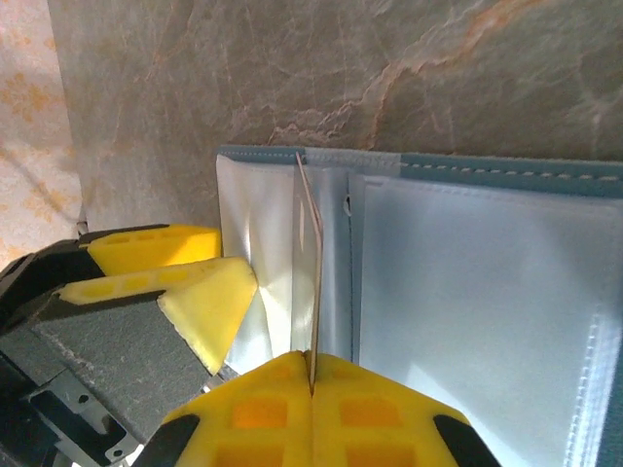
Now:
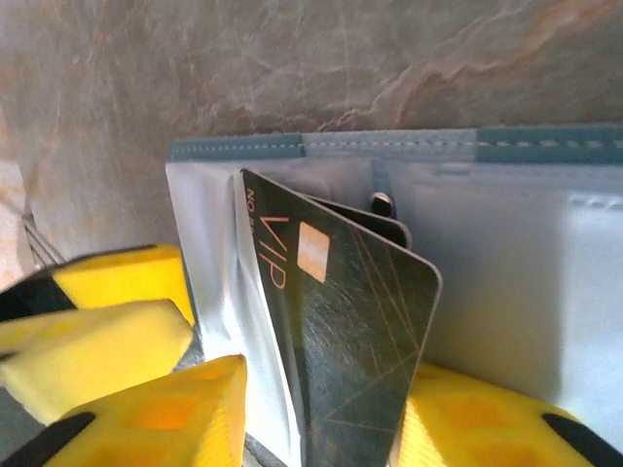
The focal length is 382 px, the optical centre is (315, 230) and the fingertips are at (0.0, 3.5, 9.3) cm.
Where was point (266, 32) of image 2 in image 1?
[286, 46]
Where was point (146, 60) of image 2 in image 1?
[193, 74]
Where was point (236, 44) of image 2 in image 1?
[264, 56]
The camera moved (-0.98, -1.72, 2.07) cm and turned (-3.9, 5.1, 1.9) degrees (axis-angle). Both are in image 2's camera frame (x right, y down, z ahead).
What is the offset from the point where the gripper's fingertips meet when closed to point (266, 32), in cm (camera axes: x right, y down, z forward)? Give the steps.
Match in image 1: (286, 46)
Lens distortion: small
Corrected for the turn = (286, 46) rotated by (3.9, -5.1, -1.9) degrees = (243, 12)
Disparity in x = 243 - 266 = -23 px
Pixels from centre = 243 - 315 = -72 px
Depth = (focal length * move right - pixels from centre * move ahead) / disparity = (382 * (-0.98) - (-72) * 2.07) / (-23) = (-374.36 - (-149.04)) / (-23) = -225.32 / (-23) = 9.8 cm
Right of the camera = (x - centre x) * depth / focal length = (266 - 315) * 9.8 / 382 = -1.3 cm
Down from the camera = (y - centre y) * depth / focal length = (32 - 230) * 9.8 / 382 = -5.1 cm
From the fingertips = (right, down, depth) - fingertips = (-1.3, -5.1, 9.8) - (0.0, 3.5, 9.3) = (-1.3, -8.6, 0.5) cm
Between the fingers? no
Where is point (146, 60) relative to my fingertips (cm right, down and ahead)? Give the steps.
Match in image 1: (193, 74)
Lens distortion: small
Corrected for the turn = (193, 74) rotated by (3.9, -5.1, -1.9) degrees = (144, 42)
Disparity in y = 42 - 60 = -18 px
Pixels from centre = 42 - 230 = -188 px
Depth = (focal length * move down - pixels from centre * move ahead) / disparity = (382 * (-1.72) - (-188) * 2.07) / (-18) = (-657.04 - (-389.16)) / (-18) = -267.88 / (-18) = 14.9 cm
Right of the camera = (x - centre x) * depth / focal length = (146 - 315) * 14.9 / 382 = -6.6 cm
Down from the camera = (y - centre y) * depth / focal length = (60 - 230) * 14.9 / 382 = -6.6 cm
From the fingertips = (right, down, depth) - fingertips = (-6.6, -6.6, 14.9) - (0.0, 3.5, 9.3) = (-6.6, -10.1, 5.6) cm
Between the fingers? no
